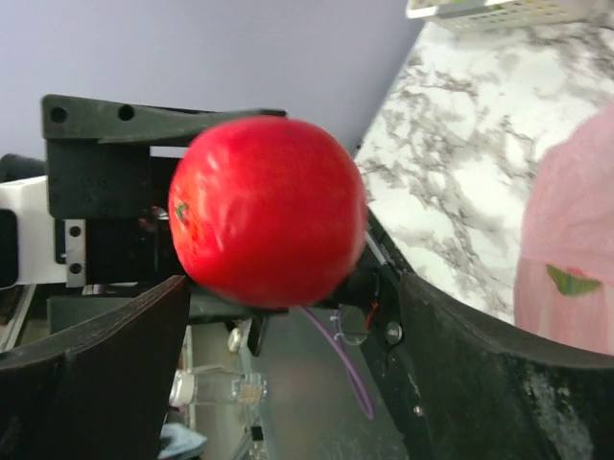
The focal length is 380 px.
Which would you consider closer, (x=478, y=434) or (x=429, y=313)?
(x=478, y=434)

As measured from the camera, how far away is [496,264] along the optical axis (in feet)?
1.33

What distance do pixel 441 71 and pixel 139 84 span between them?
458 mm

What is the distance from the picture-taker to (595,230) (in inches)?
6.05

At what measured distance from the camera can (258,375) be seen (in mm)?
837

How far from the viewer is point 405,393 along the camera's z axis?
1.572 feet

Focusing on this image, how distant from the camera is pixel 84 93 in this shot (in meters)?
0.57

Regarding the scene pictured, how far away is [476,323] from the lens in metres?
0.09

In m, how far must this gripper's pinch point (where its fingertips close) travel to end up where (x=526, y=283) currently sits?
0.12

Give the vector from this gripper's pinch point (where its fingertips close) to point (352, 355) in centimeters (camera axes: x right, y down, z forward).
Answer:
(7.4, 17.4, 44.4)

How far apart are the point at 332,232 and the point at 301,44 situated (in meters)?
0.57

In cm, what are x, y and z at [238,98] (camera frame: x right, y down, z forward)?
(-12.1, -22.7, 63.7)

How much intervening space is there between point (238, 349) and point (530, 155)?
859 mm

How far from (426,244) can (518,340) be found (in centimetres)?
43.9

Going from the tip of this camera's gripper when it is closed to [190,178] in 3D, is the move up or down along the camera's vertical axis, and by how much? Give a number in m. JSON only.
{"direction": "up", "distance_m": 0.038}

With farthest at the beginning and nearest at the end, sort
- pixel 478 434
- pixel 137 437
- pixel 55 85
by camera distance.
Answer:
pixel 55 85, pixel 137 437, pixel 478 434

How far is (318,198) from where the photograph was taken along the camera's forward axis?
12.4 cm

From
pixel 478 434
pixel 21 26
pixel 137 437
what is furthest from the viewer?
pixel 21 26

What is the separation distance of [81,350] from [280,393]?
76.1 cm

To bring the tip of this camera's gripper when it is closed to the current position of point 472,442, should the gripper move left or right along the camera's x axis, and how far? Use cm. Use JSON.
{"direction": "right", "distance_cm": 4.3}

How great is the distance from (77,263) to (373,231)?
18.60 inches

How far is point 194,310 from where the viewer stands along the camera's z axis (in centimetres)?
16.9

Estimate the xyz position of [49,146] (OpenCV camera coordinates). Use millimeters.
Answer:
(-129, -43, 184)

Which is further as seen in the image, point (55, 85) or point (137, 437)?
point (55, 85)

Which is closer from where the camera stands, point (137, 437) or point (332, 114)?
point (137, 437)

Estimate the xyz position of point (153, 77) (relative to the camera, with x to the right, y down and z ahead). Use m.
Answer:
(-0.243, -0.242, 0.583)

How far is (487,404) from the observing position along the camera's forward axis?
76 millimetres
